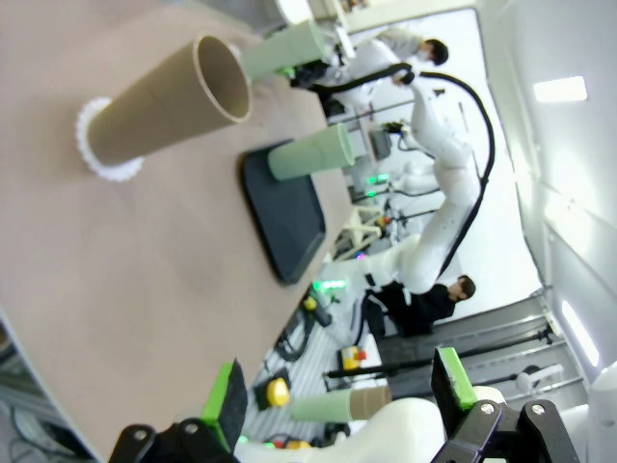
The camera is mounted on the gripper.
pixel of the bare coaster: bare coaster not found
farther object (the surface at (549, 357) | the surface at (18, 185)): the surface at (549, 357)
